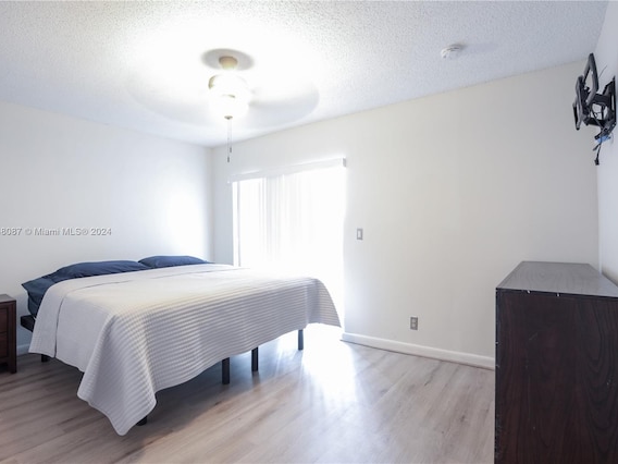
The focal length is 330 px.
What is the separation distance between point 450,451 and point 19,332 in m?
3.64

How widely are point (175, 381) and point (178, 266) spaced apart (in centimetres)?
201

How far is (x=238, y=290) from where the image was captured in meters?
2.40

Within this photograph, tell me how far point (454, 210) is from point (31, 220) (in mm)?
3868

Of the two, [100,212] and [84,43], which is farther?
[100,212]

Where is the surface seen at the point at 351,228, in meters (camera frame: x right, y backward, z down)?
(0.44, -3.36, -0.04)

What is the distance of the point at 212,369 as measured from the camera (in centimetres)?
268

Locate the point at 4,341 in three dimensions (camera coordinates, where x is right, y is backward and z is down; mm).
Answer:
(-2369, -2653, 854)

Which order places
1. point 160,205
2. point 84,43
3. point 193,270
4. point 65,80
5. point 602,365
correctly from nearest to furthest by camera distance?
point 602,365 < point 84,43 < point 65,80 < point 193,270 < point 160,205

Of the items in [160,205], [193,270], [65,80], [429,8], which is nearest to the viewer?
[429,8]

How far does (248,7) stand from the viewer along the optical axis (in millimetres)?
1743

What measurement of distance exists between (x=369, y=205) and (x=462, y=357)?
1576 millimetres

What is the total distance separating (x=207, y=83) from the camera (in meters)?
2.62

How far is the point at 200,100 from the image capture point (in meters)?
2.97

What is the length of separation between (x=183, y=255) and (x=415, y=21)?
368 cm

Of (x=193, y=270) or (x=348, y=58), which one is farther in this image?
(x=193, y=270)

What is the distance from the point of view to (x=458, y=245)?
9.02 feet

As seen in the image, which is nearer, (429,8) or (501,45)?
(429,8)

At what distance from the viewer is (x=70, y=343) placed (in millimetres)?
2113

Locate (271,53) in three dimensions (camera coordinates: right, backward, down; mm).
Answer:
(-247, -2204, -1184)

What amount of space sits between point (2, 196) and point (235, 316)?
8.21 feet

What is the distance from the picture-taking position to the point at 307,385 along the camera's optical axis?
2.39 m

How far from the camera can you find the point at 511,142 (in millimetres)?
2529
